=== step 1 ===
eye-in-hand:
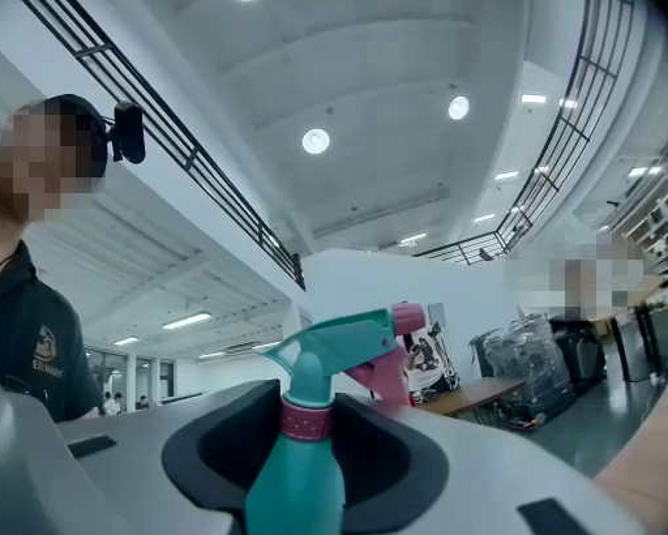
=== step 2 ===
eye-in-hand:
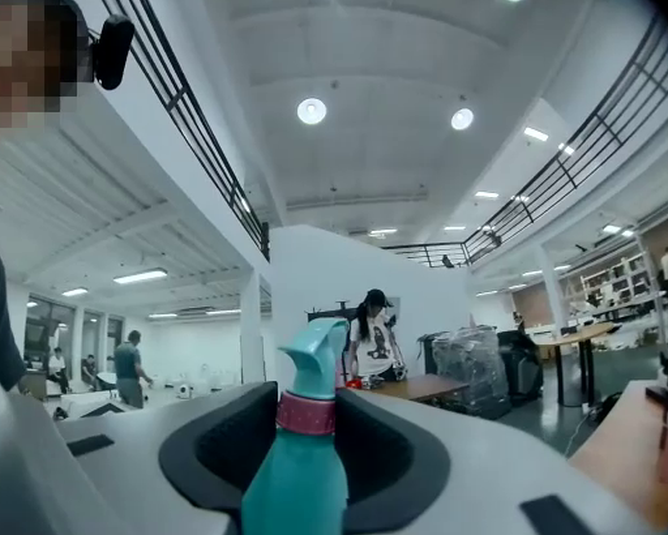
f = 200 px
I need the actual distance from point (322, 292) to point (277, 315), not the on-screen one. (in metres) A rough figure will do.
0.8 m
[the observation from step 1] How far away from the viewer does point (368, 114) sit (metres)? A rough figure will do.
3.7 m
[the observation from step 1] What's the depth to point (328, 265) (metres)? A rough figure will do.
3.8 m
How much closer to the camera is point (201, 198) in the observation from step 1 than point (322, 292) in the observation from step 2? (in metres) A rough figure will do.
1.8 m
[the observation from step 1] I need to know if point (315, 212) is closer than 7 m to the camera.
yes
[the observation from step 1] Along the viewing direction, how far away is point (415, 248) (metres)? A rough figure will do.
7.5 m
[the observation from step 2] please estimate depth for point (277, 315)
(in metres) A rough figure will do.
3.1 m
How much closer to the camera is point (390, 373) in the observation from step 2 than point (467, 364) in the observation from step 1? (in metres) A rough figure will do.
0.9 m
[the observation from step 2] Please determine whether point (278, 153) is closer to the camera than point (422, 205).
yes
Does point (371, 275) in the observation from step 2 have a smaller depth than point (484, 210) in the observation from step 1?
yes
